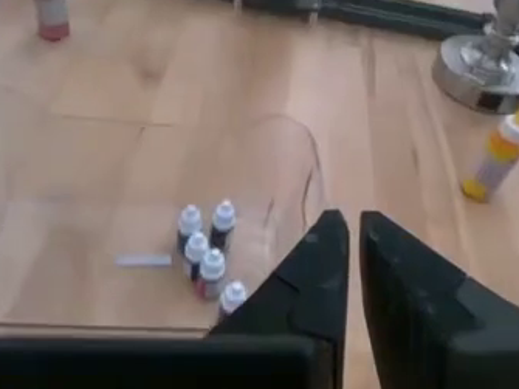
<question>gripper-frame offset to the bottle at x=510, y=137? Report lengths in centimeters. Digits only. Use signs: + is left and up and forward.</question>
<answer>(-18.7, -8.8, 34.4)</answer>
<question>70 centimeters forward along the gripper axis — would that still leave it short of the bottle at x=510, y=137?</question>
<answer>nope</answer>
